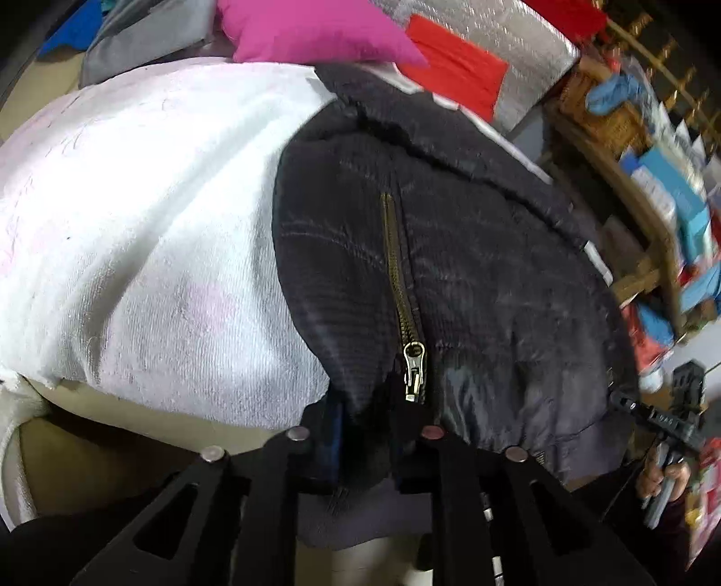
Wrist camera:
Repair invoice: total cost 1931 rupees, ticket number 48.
Q: Find the depth of the white towel seen at (149, 252). I need it in inches.
A: approximately 4.7 in
Q: Which lies at a shorter distance from the camera: the brass zipper seen at (412, 360) or the large dark jacket seen at (473, 280)?
A: the brass zipper
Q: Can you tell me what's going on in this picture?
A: A gripper is positioned over a dark quilted jacket lying on a white cloth, with colourful cushions behind it and a cluttered shelf to the right.
Q: What's the distance from my viewpoint to the surface at (483, 264) in inches?
A: approximately 8.4 in
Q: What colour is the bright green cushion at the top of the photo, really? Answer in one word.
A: Pink
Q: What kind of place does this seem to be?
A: It looks like a cluttered room in a home, with a padded seat or bed covered by a white cloth.
Q: Can you tell how far the surface at (315, 291) is from the camera in inches?
A: approximately 5.0 in
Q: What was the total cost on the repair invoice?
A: 1931 rupees
